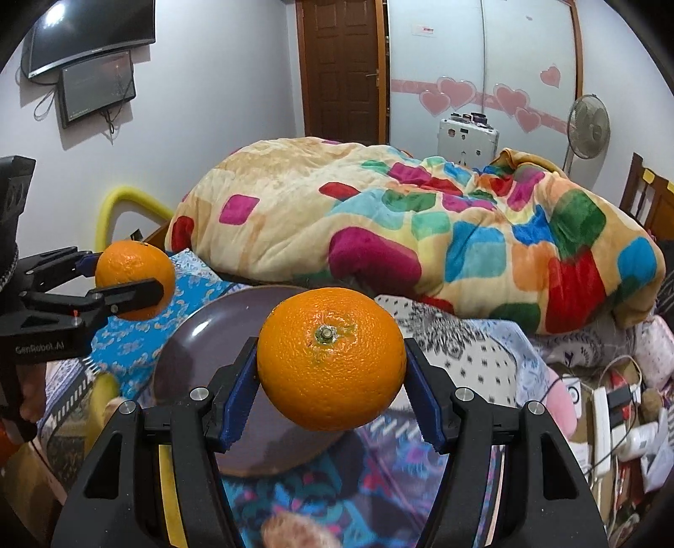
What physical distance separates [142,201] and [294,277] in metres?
1.153

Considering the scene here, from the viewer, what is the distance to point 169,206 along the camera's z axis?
1.266 m

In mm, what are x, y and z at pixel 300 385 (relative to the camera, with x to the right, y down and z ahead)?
(-10, 36, 83)

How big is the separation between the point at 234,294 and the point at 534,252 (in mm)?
501

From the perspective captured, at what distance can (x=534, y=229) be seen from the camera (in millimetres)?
440

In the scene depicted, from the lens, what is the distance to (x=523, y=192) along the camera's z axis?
549 millimetres

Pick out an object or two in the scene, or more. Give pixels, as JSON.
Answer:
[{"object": "banana", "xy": [103, 388]}]

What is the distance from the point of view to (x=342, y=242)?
408mm

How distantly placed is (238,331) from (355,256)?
21.2 cm

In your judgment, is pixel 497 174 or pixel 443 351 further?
pixel 497 174

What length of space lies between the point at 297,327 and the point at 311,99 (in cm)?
281.6

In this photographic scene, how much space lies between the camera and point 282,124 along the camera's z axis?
7.265ft

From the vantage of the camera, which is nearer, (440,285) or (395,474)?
(395,474)

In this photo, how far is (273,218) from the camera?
51.1 centimetres

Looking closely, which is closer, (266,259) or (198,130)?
(266,259)

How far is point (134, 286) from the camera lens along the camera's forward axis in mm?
127

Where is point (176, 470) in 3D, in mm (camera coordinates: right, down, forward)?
(-36, 44, 40)

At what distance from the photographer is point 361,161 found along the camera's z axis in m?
0.769
